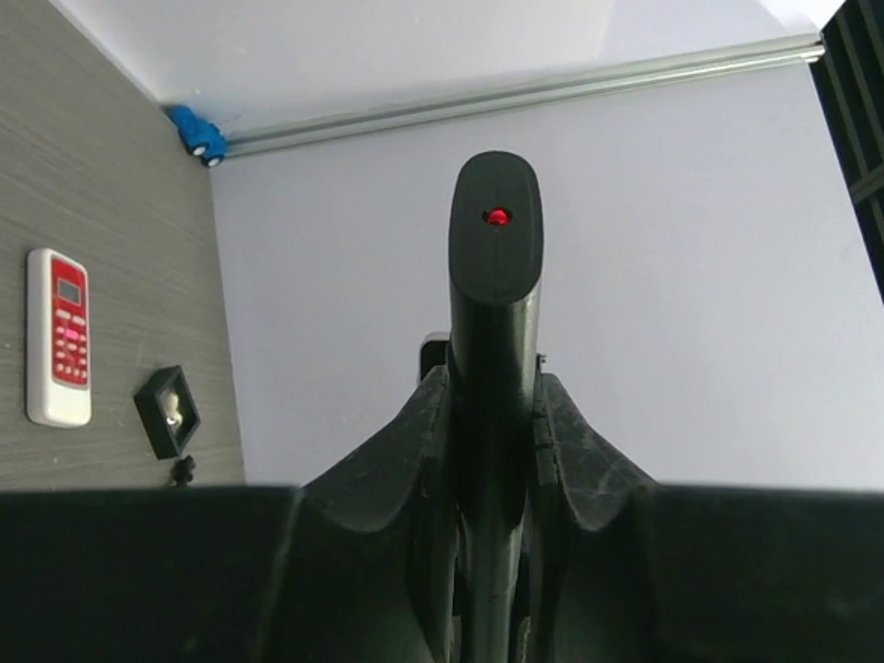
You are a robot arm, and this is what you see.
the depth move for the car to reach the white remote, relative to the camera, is closer
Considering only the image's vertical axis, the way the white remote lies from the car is down.
